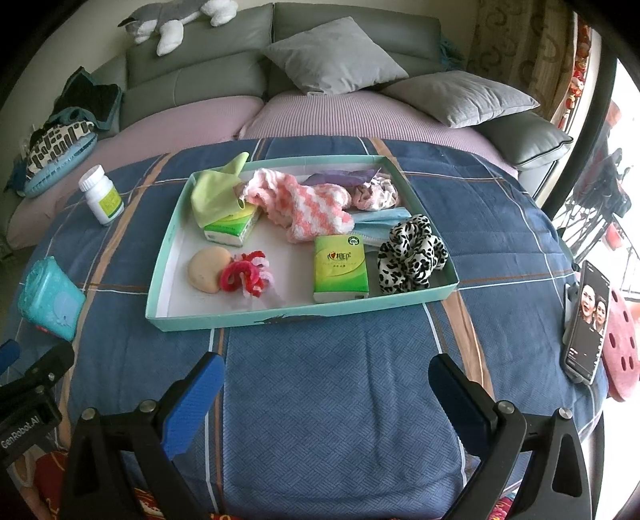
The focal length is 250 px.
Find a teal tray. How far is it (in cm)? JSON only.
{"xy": [288, 315], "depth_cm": 19.3}
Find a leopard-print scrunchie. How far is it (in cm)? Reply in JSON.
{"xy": [412, 258], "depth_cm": 19.4}
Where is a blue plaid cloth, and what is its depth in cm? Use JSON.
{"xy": [340, 400], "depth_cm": 16.9}
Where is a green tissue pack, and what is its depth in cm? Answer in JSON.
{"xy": [340, 267], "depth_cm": 20.9}
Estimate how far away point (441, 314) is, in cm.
21.2
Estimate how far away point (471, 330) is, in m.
0.200
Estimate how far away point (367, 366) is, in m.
0.184
